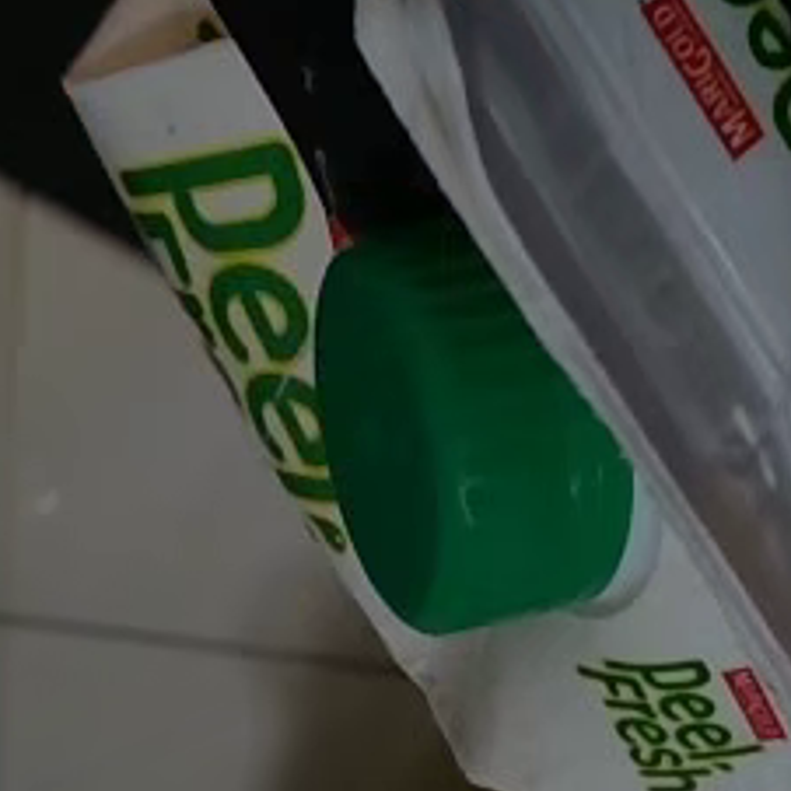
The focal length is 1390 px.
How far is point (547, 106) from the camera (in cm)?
6.7
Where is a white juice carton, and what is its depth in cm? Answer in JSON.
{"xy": [572, 229], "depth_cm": 6.8}
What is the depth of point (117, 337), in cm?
70.4
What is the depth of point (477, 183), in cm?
6.6
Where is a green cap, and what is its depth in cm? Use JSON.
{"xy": [460, 435], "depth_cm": 7.7}
